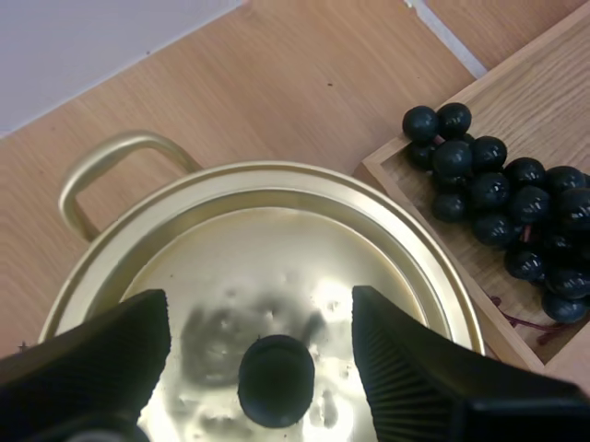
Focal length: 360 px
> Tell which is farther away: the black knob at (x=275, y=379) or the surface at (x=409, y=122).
The surface at (x=409, y=122)
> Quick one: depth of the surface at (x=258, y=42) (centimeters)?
About 25.1 cm
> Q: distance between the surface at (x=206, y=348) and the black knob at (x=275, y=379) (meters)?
About 0.036 m
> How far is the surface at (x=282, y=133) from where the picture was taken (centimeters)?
About 23.8 cm
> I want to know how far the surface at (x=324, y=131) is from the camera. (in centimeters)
About 24.1 cm
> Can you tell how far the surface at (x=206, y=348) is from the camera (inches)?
About 5.3 in
